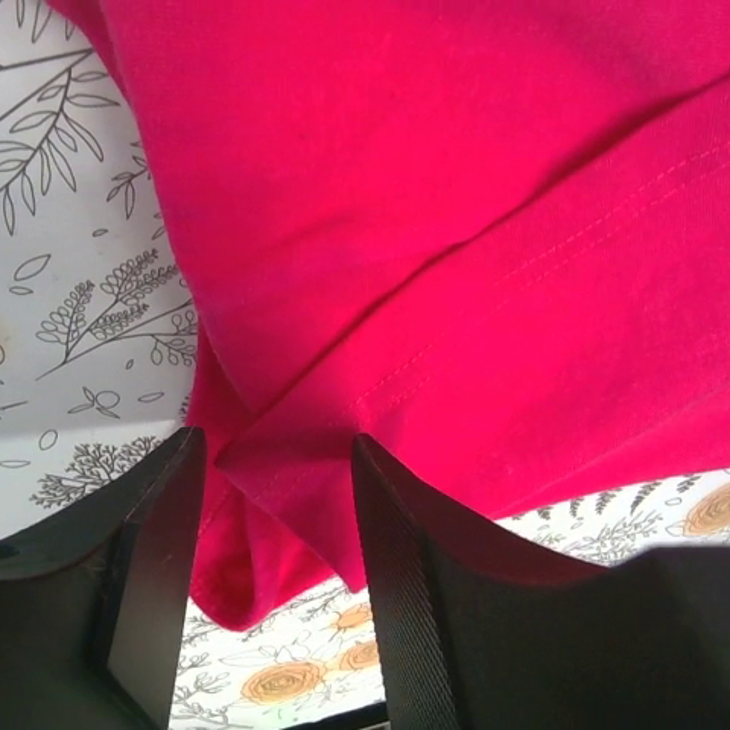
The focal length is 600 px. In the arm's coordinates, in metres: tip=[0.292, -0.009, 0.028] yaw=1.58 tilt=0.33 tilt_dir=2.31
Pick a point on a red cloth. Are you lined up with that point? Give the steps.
Red cloth: pixel (470, 227)
Going straight down, the gripper lands at: (273, 442)
Error right in the image ≈ 0.042 m
Error up in the image ≈ 0.054 m
Image right, in the arm's axes = (cos(yaw), sin(yaw)) = (cos(1.58), sin(1.58)) = (-0.009, 1.000)
Image up, in the arm's axes = (-sin(yaw), cos(yaw)) = (-1.000, -0.009)
Move = error right · image right + error up · image up = 0.042 · (-0.009, 1.000) + 0.054 · (-1.000, -0.009) = (-0.054, 0.042) m
Goal = tip + move = (0.292, -0.009) + (-0.054, 0.042) = (0.238, 0.033) m
Distance to move = √((-0.054)² + 0.042²) = 0.068 m
Lined up (within 0.02 m)? 0.068 ≥ 0.02, so no
